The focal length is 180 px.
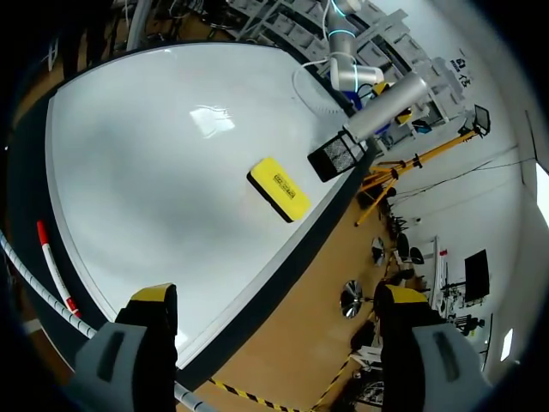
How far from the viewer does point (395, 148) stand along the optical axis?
1881 millimetres

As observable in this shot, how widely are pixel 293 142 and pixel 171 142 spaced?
9.93 inches

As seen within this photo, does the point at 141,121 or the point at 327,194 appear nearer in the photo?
the point at 141,121

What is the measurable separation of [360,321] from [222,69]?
209.9 cm

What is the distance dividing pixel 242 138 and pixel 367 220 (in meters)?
2.033

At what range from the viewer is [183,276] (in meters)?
0.189

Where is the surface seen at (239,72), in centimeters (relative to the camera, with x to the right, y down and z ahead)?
(-10.2, -35.8, 36.3)

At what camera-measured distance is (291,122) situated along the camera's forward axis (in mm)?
400

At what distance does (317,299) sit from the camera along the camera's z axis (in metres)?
1.248

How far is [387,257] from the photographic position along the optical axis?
2082 mm

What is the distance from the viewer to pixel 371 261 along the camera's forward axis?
1.813 meters

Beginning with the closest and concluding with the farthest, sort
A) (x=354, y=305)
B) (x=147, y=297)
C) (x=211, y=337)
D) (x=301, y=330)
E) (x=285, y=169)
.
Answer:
(x=147, y=297), (x=211, y=337), (x=285, y=169), (x=301, y=330), (x=354, y=305)

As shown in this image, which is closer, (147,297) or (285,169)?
(147,297)

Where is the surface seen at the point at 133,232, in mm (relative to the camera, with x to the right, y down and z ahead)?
(-177, 27, 167)

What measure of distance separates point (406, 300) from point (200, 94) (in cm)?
40.7

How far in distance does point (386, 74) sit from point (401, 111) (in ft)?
5.801

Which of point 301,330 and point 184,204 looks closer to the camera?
point 184,204

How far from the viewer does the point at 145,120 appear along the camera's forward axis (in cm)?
20.5

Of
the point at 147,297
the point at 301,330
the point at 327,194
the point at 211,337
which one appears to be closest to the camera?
the point at 147,297

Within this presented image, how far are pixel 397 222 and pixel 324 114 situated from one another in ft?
8.366

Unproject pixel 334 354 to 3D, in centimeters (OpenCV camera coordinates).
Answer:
(48.7, 127.3, 115.8)

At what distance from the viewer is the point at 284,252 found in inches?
11.12

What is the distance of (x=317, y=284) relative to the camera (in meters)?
1.287
